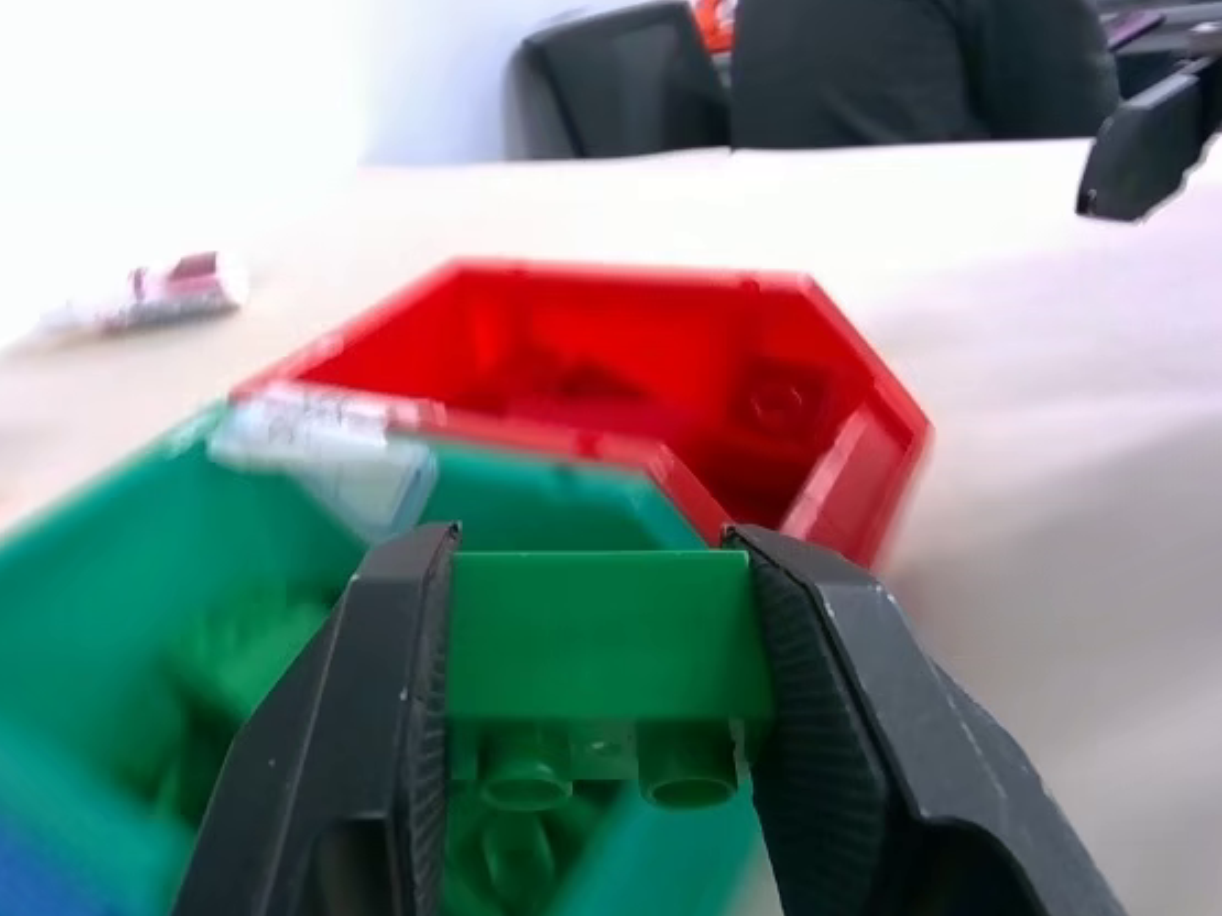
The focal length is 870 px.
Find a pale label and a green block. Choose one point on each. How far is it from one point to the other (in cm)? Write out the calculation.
Pale label: at (324, 441), depth ≈ 22.7 cm
Green block: at (597, 637), depth ≈ 8.9 cm
Difference in the image plane ≈ 6.8 cm
Depth difference = 22.7 - 8.9 = 13.8 cm
Total distance = sqrt(difference in the image plane^2 + depth difference^2) = sqrt(6.8^2 + 13.8^2) = 15.4 cm
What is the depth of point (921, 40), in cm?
86.1
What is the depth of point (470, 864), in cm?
17.0
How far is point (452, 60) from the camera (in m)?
0.894
